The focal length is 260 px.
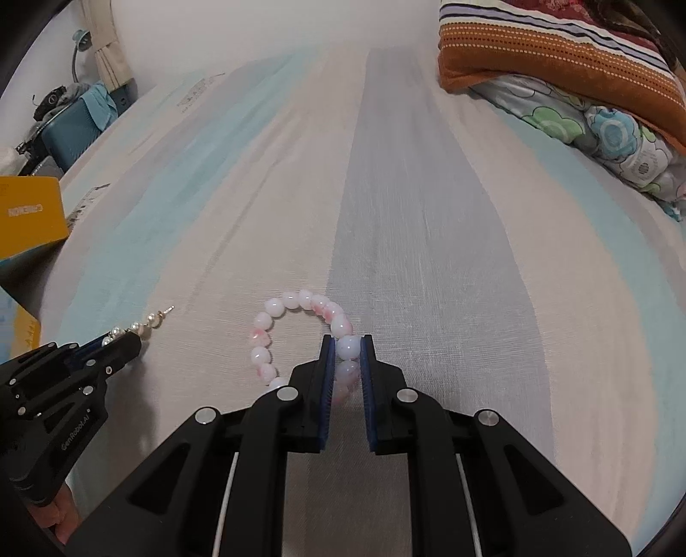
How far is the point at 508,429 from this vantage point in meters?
0.055

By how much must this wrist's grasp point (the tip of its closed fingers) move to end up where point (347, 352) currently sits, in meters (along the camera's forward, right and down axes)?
(-0.001, -0.002, -0.001)

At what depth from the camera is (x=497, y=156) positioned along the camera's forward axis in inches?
11.46

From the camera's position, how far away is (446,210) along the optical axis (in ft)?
0.717

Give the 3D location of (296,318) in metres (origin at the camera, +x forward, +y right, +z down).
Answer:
(0.161, -0.034, 0.023)

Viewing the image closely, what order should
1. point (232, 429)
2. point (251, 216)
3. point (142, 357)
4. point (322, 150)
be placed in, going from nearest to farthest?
point (232, 429), point (142, 357), point (251, 216), point (322, 150)

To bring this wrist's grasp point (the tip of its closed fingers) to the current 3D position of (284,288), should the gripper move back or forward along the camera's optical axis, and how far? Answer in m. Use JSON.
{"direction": "forward", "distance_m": 0.044}

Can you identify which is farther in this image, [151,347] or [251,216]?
[251,216]

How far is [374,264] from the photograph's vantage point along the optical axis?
184 millimetres

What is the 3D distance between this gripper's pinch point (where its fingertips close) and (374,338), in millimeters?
27

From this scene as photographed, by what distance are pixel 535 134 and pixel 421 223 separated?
0.428 m

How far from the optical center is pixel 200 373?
0.455 ft

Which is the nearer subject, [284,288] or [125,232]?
[284,288]

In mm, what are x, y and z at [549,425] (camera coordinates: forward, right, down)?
(111, 123, 90)

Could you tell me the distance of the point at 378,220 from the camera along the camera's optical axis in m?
0.211

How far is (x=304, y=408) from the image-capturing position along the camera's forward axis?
7.2 cm

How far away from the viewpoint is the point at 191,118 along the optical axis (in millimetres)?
439

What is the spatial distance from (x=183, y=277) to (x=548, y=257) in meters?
0.308

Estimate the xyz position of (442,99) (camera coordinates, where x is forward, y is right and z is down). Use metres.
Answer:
(0.424, 0.187, -0.370)

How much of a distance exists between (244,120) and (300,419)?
0.476 meters

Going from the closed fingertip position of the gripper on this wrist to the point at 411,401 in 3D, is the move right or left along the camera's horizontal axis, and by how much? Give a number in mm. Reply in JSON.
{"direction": "right", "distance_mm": 17}

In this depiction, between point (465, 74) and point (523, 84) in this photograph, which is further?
point (465, 74)

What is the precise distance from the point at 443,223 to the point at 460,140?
195 mm

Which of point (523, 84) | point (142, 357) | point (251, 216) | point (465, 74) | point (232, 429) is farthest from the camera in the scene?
point (465, 74)

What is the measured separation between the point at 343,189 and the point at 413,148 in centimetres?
12.4

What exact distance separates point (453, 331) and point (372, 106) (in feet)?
1.315

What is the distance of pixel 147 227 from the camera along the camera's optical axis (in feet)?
0.740
